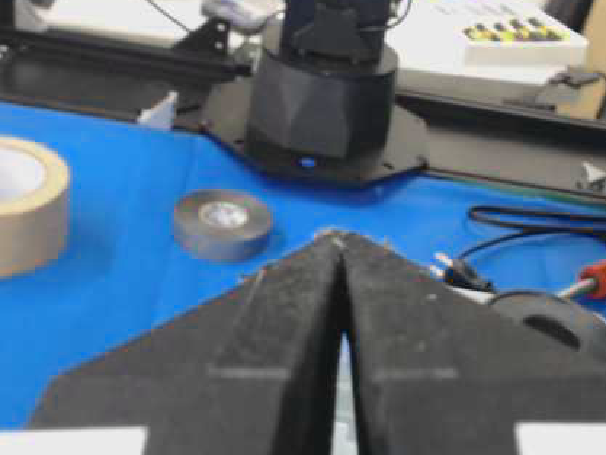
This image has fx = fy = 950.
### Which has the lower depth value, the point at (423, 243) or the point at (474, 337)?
the point at (474, 337)

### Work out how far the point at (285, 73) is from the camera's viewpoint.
75.4 centimetres

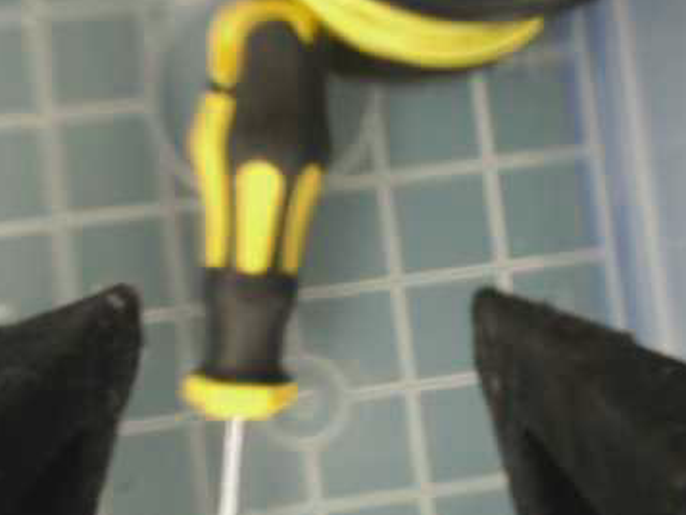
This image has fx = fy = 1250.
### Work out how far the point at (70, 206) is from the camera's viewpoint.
29.5 centimetres

